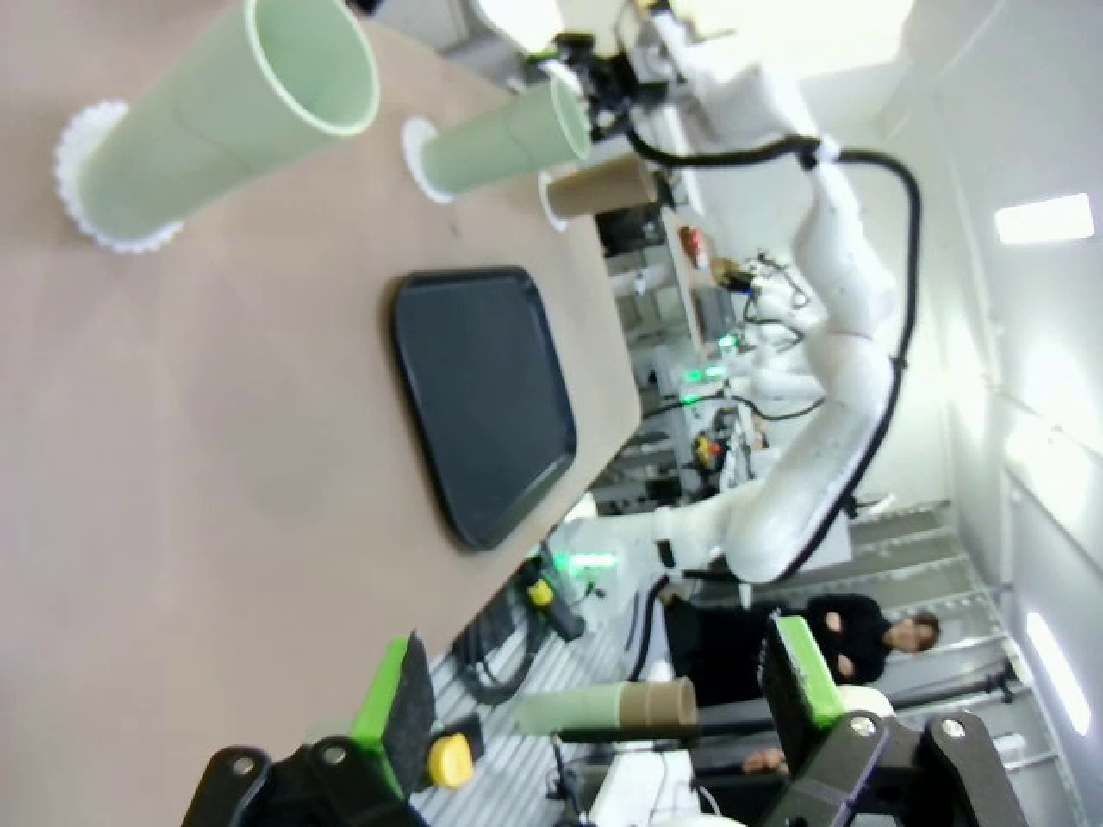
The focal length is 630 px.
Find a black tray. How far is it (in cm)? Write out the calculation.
Position in the image: (473, 336)
Edge pixels: (452, 272), (523, 517)
Size in pixels = √((523 - 452)² + (517 - 272)²) = 255 px
True size ≈ 26.2 cm
Depth = focal length · true size / size in pixels = 630 · 26.2 / 255 = 64.7 cm
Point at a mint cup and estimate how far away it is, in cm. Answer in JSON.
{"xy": [266, 90], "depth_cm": 20.1}
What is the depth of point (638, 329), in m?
2.919
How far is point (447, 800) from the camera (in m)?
0.658
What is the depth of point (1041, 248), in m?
2.567
